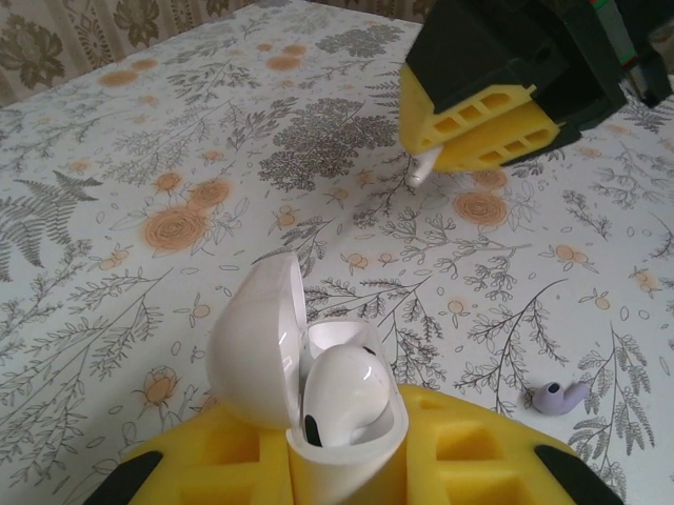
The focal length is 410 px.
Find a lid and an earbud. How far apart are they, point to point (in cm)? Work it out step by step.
Lid: at (260, 326), depth ≈ 6.3 cm
Earbud: at (348, 389), depth ≈ 6.8 cm
Difference across the image ≈ 1.8 cm
Depth difference = 6.8 − 6.3 = 0.5 cm
Straight-line distance = √(difference across the image² + depth difference²) = √(1.8² + 0.5²) = 1.9 cm
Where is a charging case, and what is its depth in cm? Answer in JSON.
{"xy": [263, 349], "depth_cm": 6.0}
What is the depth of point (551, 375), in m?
0.213
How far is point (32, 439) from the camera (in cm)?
18.8
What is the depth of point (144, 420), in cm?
19.5
